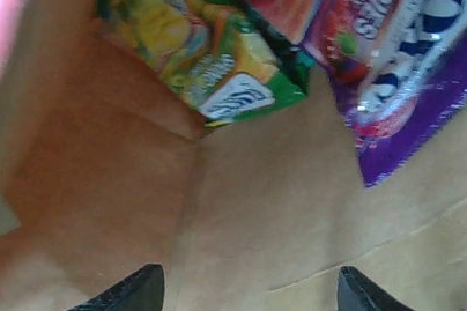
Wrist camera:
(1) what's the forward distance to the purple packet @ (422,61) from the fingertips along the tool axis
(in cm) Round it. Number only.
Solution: 10
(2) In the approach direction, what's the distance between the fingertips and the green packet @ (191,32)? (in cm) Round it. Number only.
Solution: 21
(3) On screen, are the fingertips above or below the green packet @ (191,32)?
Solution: below
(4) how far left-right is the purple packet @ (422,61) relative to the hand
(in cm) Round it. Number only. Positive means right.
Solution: 7
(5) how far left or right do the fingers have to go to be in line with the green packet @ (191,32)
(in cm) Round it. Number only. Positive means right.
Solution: -5
